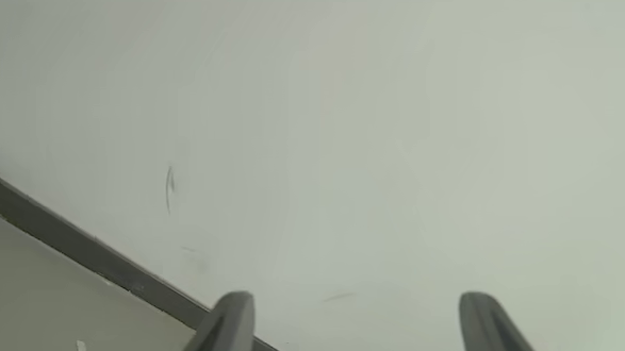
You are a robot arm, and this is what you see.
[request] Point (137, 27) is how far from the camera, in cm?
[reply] 53.1cm.
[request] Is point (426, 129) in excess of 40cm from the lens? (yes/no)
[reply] Yes.
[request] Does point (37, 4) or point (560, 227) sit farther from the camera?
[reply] Point (560, 227).
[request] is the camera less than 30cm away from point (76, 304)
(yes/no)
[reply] No.
